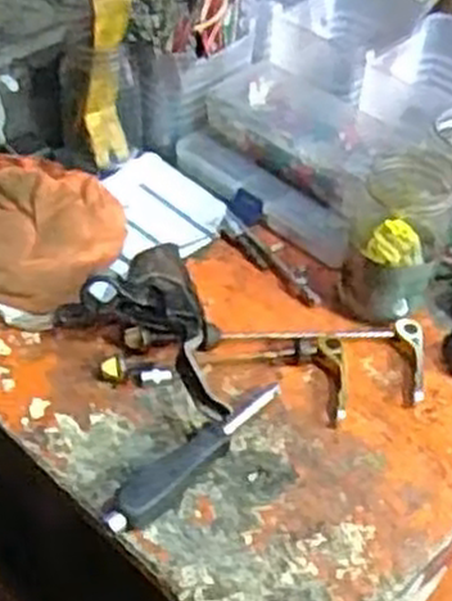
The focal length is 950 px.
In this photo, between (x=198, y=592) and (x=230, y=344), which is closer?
(x=198, y=592)

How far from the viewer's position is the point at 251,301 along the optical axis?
26.54 inches

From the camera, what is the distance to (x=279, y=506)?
21.67 inches

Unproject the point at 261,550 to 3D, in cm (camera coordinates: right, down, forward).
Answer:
(2.0, 14.0, 52.9)

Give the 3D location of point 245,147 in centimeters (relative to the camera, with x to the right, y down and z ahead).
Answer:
(1.4, -11.9, 76.1)

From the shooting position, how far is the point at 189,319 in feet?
2.030

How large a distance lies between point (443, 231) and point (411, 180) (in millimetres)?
76

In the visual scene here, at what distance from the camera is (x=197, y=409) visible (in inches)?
23.43

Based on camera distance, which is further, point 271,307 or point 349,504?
point 271,307

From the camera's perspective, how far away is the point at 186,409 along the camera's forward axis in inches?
23.56

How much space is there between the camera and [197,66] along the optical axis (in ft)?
2.428

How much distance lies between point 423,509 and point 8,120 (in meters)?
0.429

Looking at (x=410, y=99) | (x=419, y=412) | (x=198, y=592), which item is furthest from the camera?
(x=410, y=99)

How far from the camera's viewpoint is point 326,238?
2.358 feet

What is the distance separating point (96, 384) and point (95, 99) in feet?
0.811

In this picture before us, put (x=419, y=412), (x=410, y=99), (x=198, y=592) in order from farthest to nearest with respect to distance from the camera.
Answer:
(x=410, y=99), (x=419, y=412), (x=198, y=592)

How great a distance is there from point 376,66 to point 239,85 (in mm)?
106

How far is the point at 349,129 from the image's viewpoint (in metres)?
0.748

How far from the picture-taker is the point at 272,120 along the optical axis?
2.488 feet

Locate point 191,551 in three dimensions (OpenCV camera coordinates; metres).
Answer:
(-0.019, 0.141, 0.525)

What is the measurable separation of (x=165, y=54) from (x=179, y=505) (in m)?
0.348

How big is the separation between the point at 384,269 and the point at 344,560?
0.200m

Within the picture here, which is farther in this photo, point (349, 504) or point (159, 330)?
point (159, 330)
